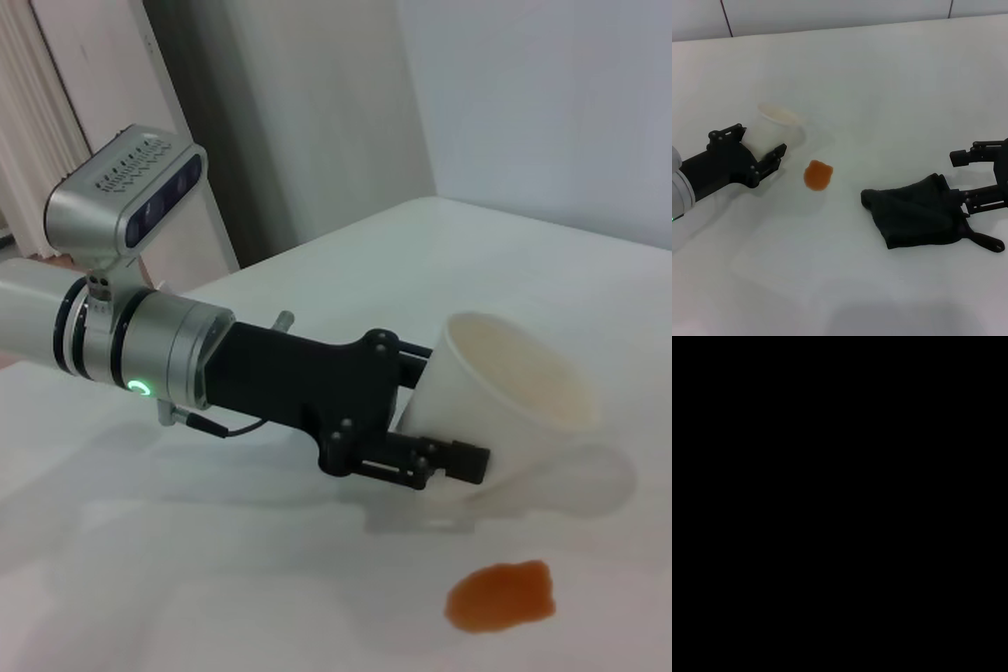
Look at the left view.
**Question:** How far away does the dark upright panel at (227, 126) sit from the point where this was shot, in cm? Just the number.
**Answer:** 184.3

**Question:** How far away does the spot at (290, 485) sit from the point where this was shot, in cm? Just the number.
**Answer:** 49.1

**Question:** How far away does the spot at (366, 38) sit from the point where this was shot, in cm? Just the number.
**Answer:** 121.8

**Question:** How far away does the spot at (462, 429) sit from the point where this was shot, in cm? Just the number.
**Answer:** 38.6

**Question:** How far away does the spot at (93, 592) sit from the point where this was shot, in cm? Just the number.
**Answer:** 44.6

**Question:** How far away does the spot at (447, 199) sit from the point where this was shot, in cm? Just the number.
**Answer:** 87.8

